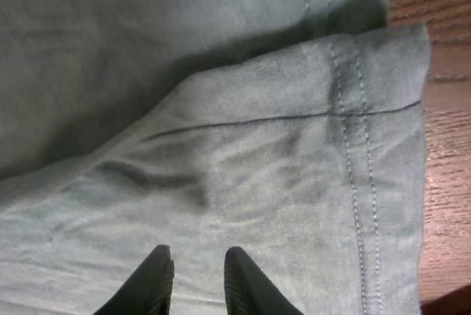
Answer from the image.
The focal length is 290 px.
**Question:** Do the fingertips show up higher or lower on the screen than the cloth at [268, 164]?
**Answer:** lower

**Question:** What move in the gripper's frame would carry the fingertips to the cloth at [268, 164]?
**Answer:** 2.6 centimetres right, then 2.5 centimetres up, then 2.1 centimetres forward

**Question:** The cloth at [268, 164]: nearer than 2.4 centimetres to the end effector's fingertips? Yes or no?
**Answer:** no

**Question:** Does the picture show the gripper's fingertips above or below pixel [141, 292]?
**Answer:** above

